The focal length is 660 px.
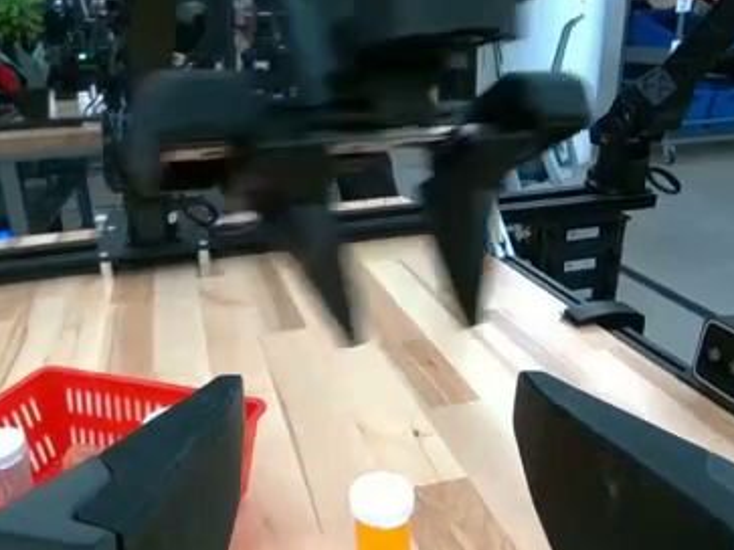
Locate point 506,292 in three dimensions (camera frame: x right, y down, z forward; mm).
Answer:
(136, 17, 657)

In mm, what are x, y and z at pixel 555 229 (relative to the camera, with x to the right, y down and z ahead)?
(252, -61, 905)

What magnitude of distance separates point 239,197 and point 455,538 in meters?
0.199

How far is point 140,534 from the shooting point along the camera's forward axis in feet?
0.205

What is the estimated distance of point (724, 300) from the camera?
264.1cm

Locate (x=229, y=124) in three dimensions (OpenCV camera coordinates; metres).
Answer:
(-0.047, -0.051, 0.221)

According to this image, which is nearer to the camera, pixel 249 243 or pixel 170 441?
pixel 170 441

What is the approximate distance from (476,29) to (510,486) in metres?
0.256

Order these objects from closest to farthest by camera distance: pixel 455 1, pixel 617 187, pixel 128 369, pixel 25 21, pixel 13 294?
pixel 455 1 → pixel 128 369 → pixel 13 294 → pixel 617 187 → pixel 25 21

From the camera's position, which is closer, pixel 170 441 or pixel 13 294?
pixel 170 441

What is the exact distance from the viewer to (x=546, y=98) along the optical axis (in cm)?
27.3

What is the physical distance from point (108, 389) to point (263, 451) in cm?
10.3

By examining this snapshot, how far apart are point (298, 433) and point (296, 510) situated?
0.076m

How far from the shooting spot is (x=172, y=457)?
0.073m

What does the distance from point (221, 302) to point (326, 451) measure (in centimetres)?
28.1

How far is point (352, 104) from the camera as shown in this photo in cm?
25.2

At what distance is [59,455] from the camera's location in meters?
0.380

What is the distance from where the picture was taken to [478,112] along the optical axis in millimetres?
284

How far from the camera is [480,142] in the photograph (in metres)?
0.267

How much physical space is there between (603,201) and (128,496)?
926mm

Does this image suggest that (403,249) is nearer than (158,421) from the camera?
No

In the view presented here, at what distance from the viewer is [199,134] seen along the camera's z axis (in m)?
0.220

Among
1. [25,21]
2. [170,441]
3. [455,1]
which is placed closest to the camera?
[170,441]
